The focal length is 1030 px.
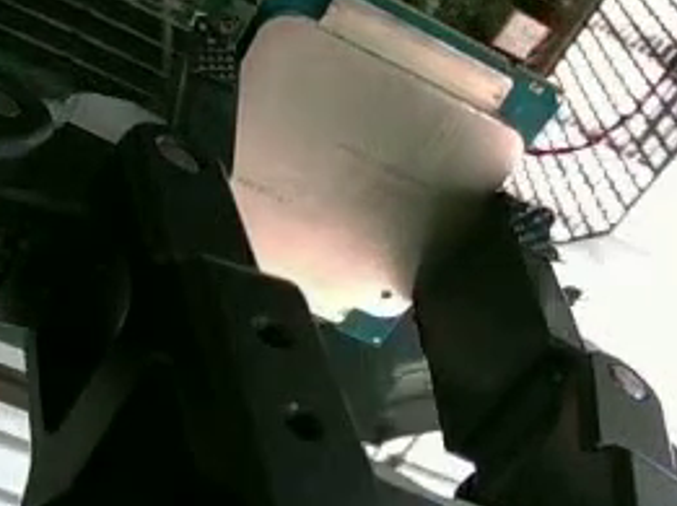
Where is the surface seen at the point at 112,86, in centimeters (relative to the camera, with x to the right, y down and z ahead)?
(-8.4, -6.2, 37.9)

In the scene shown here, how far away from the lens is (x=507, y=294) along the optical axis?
0.457ft

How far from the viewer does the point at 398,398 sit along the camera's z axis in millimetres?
294

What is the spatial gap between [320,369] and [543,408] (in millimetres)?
47

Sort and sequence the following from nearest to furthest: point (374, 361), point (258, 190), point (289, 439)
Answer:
point (289, 439), point (258, 190), point (374, 361)

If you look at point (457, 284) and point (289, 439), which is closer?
point (289, 439)

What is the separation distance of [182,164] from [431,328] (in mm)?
57

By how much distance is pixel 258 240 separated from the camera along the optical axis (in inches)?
6.03

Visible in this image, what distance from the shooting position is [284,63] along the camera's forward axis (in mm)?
137

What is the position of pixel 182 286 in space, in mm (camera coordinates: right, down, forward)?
(-13, 3, 88)

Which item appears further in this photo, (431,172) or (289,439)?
(431,172)

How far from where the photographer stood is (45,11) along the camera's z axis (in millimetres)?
361

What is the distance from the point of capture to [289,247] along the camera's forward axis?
0.15m

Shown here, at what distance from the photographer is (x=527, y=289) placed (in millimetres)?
136

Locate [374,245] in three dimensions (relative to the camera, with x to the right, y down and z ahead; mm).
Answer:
(5, -1, 155)

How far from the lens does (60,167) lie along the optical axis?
10.6 centimetres

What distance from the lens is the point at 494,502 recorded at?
0.391 feet

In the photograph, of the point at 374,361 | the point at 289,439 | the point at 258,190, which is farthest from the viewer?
the point at 374,361

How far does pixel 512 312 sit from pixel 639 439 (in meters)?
0.03

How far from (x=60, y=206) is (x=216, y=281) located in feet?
0.07

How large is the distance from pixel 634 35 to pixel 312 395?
0.25 meters

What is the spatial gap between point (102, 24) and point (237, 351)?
0.31 meters
